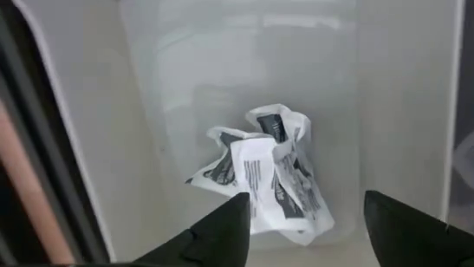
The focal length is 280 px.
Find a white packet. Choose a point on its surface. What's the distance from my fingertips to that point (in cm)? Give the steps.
Where the fingertips would meet: pixel (305, 200), depth ≈ 11.0 cm
White packet: pixel (275, 213), depth ≈ 14.3 cm
Ahead = object depth − fingertip depth = 14.3 − 11.0 = 3.3 cm
Right of the fingertips ≈ -1.2 cm
Down from the fingertips ≈ 1.2 cm
Total distance = √(ahead² + right² + down²) = √(3.3² + (-1.2)² + 1.2²) = 3.7 cm
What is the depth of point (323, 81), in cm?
15.6
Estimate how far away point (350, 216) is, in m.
0.18
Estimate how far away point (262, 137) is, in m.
0.14
